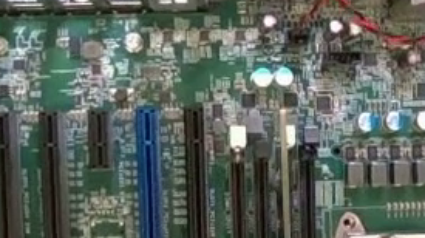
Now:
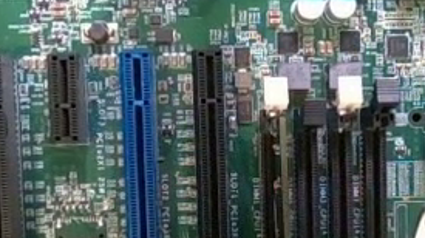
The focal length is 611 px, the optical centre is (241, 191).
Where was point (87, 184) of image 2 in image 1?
[112, 196]
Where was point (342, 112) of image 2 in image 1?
[284, 147]
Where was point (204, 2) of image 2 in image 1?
[192, 74]
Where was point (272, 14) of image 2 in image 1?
[238, 82]
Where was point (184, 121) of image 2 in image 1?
[178, 154]
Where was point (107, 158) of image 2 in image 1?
[126, 179]
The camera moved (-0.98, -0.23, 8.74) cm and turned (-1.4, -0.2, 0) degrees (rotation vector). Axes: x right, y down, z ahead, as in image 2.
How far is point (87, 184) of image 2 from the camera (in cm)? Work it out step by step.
Match in image 1: (112, 196)
Lens distortion: small
Without the rotation = (112, 196) rotated by (1.4, 0.2, 0) degrees = (114, 181)
Shift in x = 114 − 87 = 27 px
Pixels from centre = 114 − 241 = -127 px
Depth = (focal length × move right − pixels from centre × move ahead) ÷ shift = (611 × (-0.98) − (-127) × 8.74) ÷ 27 = (-598.78 − (-1109.98)) ÷ 27 = 511.2 ÷ 27 = 18.9 cm
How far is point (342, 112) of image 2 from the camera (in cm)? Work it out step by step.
Match in image 1: (284, 147)
Lens distortion: small
Without the rotation = (284, 147) rotated by (1.4, 0.2, 0) degrees = (286, 132)
Shift in x = 286 − 342 = -56 px
Pixels from centre = 286 − 241 = 45 px
Depth = (focal length × move right − pixels from centre × move ahead) ÷ shift = (611 × (-0.98) − 45 × 8.74) ÷ (-56) = (-598.78 − 393.3) ÷ (-56) = -992.08 ÷ (-56) = 17.7 cm
